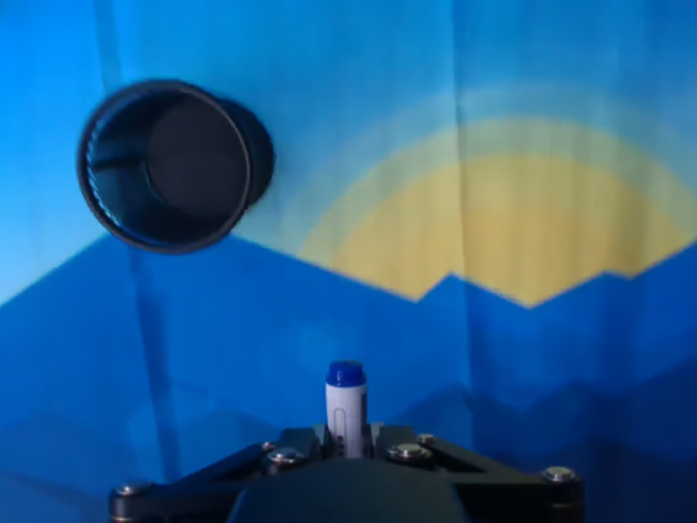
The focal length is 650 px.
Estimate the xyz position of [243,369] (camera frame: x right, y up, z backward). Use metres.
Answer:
(-0.073, -0.075, -0.454)

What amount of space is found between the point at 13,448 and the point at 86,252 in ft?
0.506

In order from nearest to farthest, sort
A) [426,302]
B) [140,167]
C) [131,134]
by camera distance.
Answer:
[131,134], [140,167], [426,302]

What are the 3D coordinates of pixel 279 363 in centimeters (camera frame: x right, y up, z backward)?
(-4.7, -7.1, -45.3)

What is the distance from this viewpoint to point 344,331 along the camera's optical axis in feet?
1.467

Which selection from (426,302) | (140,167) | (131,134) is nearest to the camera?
(131,134)

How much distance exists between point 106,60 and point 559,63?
285 mm

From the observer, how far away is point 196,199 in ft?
1.397

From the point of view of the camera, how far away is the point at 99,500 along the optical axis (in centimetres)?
47.7

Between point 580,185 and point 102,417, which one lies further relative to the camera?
point 102,417

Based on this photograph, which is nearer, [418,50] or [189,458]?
[418,50]

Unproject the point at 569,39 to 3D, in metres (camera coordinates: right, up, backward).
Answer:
(0.138, 0.138, -0.408)

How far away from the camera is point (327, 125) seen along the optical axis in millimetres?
421

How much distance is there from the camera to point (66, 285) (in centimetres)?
44.5

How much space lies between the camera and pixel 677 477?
0.464 meters

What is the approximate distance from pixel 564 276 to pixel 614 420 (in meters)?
0.110

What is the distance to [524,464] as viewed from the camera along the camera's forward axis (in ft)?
1.523

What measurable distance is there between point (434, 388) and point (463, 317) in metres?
0.054

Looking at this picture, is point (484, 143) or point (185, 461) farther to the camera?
point (185, 461)

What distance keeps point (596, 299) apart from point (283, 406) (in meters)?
0.225

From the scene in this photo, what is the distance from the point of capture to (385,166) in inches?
16.72

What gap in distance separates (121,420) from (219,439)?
2.75 inches

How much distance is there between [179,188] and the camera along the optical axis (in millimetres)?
425
